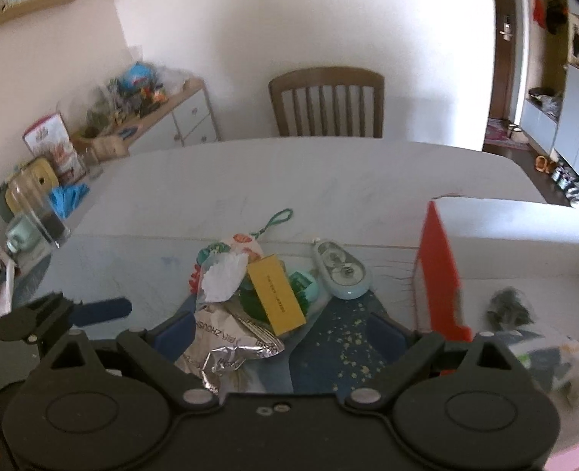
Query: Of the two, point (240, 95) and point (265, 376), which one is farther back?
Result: point (240, 95)
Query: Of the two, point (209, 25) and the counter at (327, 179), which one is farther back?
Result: point (209, 25)
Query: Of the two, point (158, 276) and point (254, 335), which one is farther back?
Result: point (158, 276)
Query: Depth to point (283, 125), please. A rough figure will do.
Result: around 113 centimeters
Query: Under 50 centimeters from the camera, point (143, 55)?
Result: no
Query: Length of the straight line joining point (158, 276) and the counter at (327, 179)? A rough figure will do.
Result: around 30 centimeters
